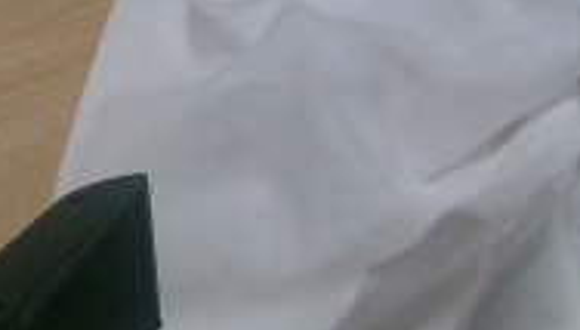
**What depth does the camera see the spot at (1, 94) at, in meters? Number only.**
0.204

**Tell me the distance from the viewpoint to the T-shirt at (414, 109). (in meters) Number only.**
0.172

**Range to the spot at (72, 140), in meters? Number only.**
0.191

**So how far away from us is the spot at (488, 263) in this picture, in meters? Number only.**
0.154

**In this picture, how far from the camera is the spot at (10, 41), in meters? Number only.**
0.215

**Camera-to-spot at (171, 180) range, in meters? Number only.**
0.179

